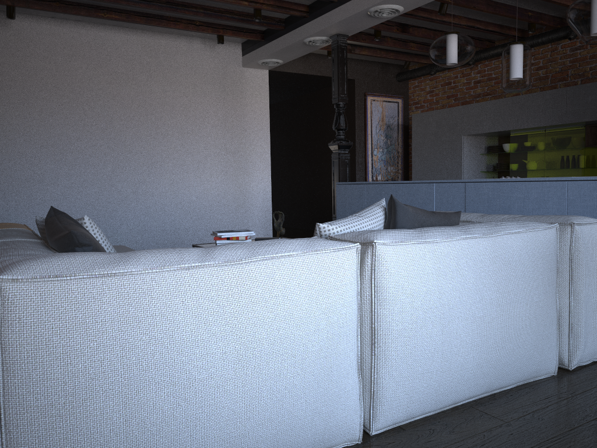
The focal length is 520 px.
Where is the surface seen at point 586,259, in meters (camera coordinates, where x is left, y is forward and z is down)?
(-1.24, 2.23, 0.14)

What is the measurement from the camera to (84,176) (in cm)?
603

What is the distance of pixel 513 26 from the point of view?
6436 mm

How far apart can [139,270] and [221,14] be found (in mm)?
4900

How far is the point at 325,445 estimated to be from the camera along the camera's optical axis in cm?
160

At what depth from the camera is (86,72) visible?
597cm

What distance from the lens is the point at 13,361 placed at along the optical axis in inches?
44.6

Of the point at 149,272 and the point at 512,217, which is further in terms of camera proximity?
the point at 512,217

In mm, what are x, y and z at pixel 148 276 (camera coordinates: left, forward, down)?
(376, 1295, 124)

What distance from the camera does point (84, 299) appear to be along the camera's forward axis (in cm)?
120

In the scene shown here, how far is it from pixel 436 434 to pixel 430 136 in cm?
603

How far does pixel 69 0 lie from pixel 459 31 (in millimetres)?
4587

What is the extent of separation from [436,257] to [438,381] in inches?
16.9

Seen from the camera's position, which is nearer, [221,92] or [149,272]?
[149,272]

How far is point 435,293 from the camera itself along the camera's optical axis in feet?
5.80

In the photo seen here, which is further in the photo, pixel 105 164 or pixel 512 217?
pixel 105 164

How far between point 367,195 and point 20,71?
13.1ft

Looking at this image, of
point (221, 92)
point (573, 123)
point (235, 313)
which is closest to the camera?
point (235, 313)

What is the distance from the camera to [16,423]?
1144mm

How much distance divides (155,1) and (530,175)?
4.71 metres

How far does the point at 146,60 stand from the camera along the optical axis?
631cm

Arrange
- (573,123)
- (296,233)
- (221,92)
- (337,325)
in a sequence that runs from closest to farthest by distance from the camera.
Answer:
(337,325), (573,123), (221,92), (296,233)

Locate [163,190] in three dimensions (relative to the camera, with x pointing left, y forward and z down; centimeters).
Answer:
(170, 652, -47)
